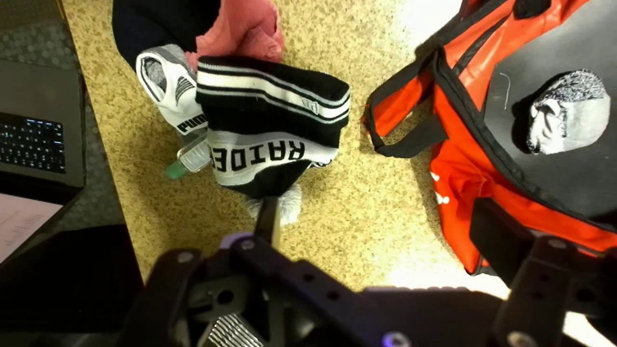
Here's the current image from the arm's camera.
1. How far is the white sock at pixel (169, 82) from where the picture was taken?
About 0.422 m from the camera.
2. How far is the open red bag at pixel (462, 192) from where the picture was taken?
About 0.453 m from the camera.
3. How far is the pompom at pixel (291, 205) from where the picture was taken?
About 0.482 m from the camera.
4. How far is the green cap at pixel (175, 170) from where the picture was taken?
About 0.533 m from the camera.
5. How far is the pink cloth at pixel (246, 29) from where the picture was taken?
About 0.441 m from the camera.
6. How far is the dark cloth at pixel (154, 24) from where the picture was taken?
About 0.420 m from the camera.
